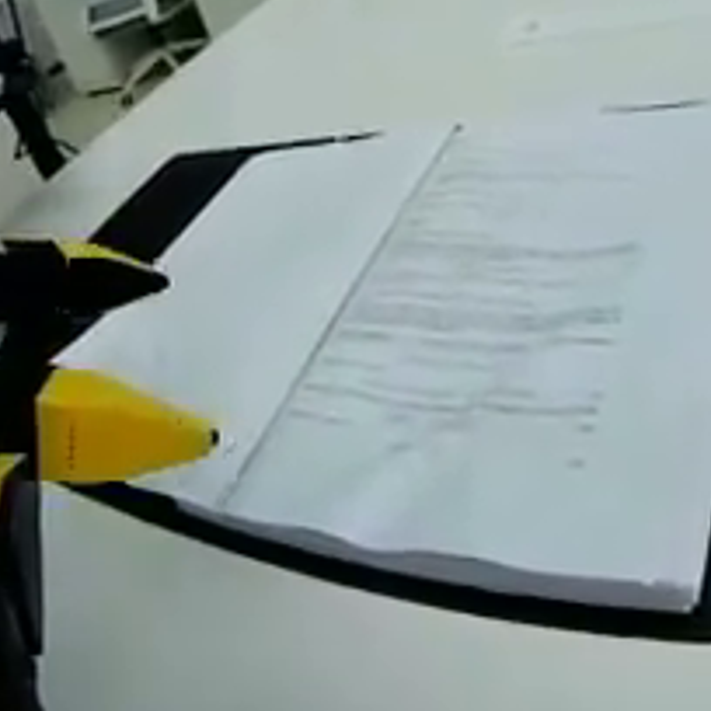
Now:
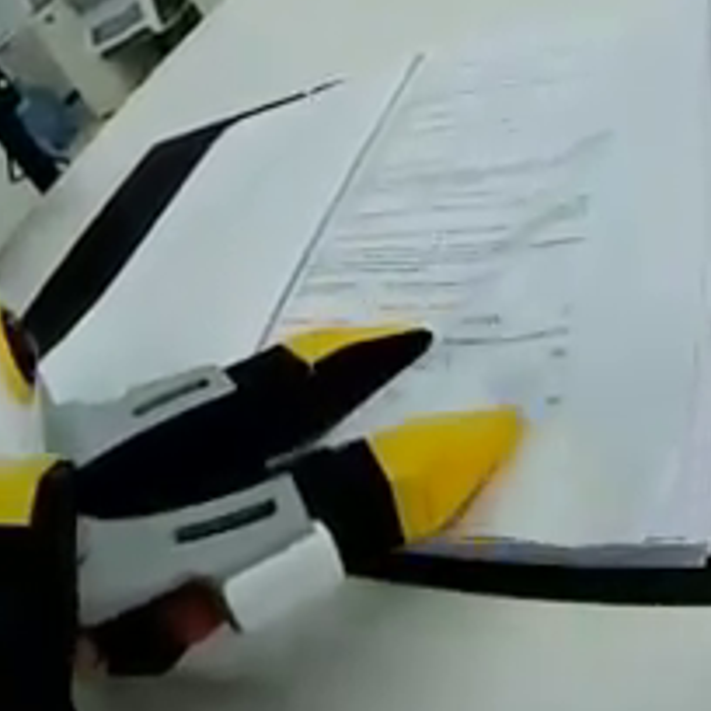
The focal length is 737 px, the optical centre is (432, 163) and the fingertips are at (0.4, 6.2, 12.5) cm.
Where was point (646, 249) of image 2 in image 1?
[668, 355]
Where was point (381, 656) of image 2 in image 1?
[403, 664]
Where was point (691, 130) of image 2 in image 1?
out of view
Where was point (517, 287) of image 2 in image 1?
[549, 367]
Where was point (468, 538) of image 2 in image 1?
[493, 571]
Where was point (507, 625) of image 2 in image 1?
[518, 646]
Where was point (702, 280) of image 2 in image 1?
out of view
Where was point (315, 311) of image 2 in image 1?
[352, 355]
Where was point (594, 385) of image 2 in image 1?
[615, 455]
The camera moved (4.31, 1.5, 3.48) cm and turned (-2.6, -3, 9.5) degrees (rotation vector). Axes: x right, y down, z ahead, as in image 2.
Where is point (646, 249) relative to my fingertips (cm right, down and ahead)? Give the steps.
In image 1: (668, 355)
Lens distortion: too large to triangulate
Depth by eye ≈ 23.2 cm
Right of the camera ≈ 7.0 cm
Down from the camera ≈ 2.8 cm
From the fingertips = (right, down, depth) − fingertips = (7.0, 2.8, 23.2) − (0.4, 6.2, 12.5) = (6.6, -3.4, 10.7) cm
Between the fingers? no
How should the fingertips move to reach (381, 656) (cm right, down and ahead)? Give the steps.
In image 1: (403, 664)
Lens distortion: too large to triangulate
Depth by eye ≈ 17.0 cm
Right of the camera ≈ -1.4 cm
Down from the camera ≈ 13.6 cm
From the fingertips = (right, down, depth) − fingertips = (-1.4, 13.6, 17.0) − (0.4, 6.2, 12.5) = (-1.8, 7.4, 4.5) cm
Between the fingers? no
